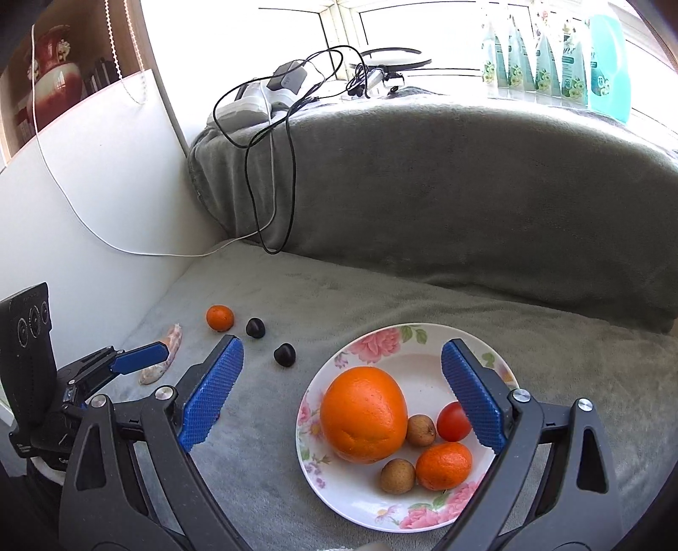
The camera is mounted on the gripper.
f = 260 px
Estimate how far from the lens the surface at (504,86) is. Use millimetres. Digits only.
366

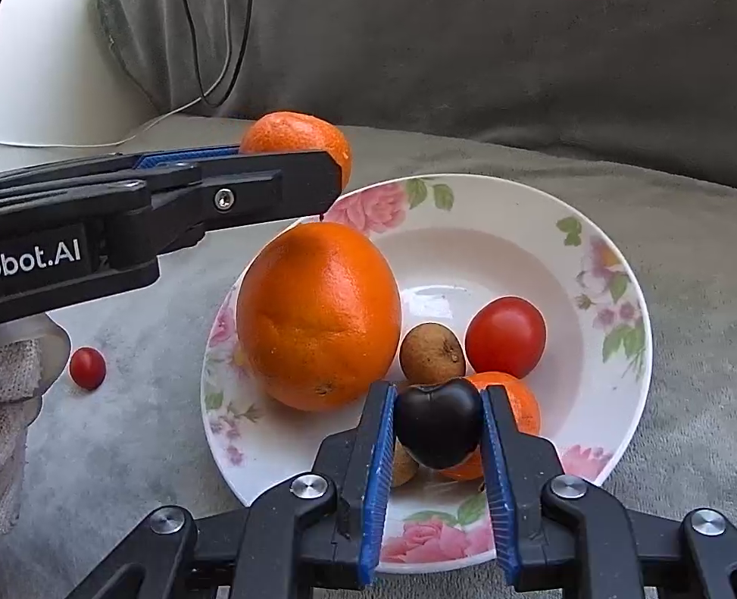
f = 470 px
Estimate how far from the lens the surface at (668,19) is. Use millimetres. Digits only.
173

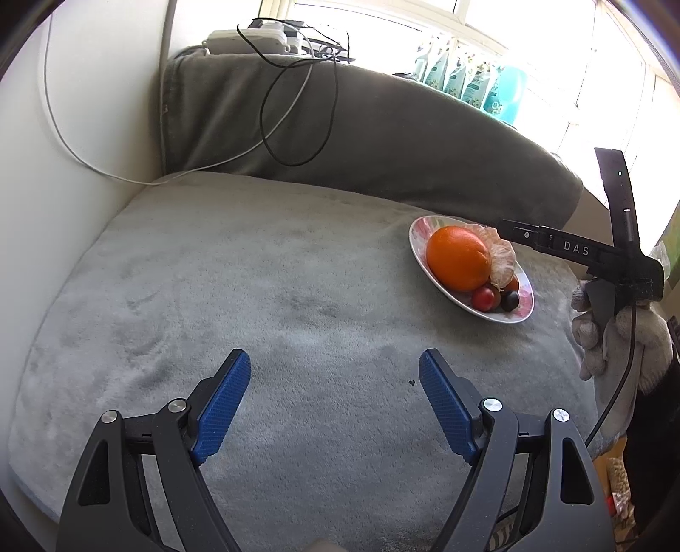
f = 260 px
Estimate how far from the lens the surface at (251,70) is. Use millimetres. Digits only.
253

